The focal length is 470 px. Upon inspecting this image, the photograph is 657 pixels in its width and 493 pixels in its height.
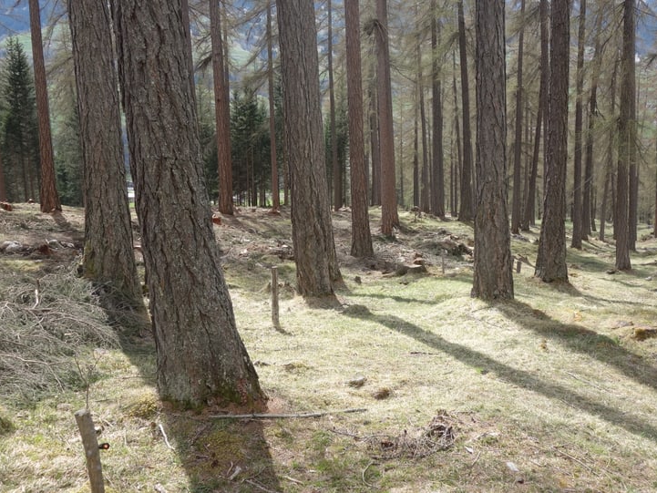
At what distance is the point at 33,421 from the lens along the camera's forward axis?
3.53 m

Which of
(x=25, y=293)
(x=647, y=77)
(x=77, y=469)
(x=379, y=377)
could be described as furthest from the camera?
(x=647, y=77)

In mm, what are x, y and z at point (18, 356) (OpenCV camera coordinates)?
(-2659, 952, 4261)

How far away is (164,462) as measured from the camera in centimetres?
314

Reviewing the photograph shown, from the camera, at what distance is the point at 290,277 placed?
34.0 ft

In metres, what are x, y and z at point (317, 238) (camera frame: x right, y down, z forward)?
(-0.18, -0.15, 8.44)

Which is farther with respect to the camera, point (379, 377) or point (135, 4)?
point (379, 377)

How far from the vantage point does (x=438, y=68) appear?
17.8m

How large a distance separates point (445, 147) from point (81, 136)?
34347 mm

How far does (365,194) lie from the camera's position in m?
12.4

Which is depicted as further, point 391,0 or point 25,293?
point 391,0

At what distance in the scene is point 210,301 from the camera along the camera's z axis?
3.70m

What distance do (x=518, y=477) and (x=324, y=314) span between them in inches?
194

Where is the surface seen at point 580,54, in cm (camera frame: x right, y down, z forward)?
(866, -660, 1548)

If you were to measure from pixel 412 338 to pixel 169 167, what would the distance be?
4.13 meters

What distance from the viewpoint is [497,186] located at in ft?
24.1

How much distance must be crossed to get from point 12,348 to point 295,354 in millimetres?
2728

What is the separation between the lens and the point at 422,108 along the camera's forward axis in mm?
26604

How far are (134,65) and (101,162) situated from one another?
359 centimetres

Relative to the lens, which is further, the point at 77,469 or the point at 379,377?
the point at 379,377

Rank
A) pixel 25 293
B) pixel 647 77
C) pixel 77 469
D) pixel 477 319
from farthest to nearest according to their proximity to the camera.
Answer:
pixel 647 77
pixel 477 319
pixel 25 293
pixel 77 469

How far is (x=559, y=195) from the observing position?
30.7 ft

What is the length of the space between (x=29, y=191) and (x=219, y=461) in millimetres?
32557
